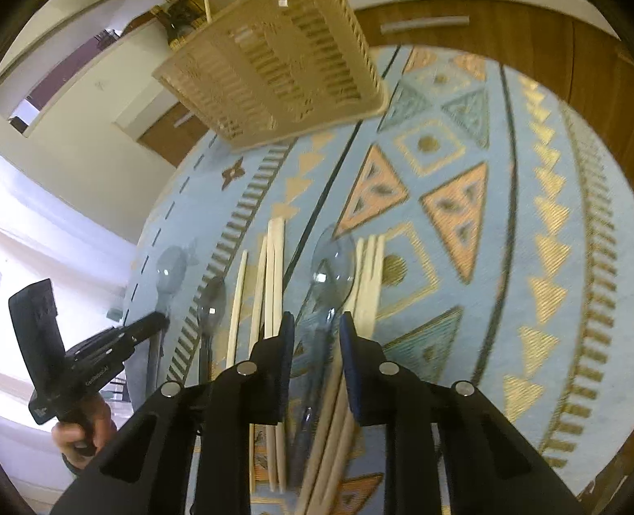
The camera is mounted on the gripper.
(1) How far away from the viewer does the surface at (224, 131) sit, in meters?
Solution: About 0.239 m
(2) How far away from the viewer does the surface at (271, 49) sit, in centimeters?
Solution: About 14.0 cm
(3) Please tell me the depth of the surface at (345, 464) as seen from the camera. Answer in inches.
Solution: About 4.2 in
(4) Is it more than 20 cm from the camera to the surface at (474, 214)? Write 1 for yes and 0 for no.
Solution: 0
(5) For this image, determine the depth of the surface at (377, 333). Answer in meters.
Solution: About 0.132 m
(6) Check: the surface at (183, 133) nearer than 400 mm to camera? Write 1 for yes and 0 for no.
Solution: 0
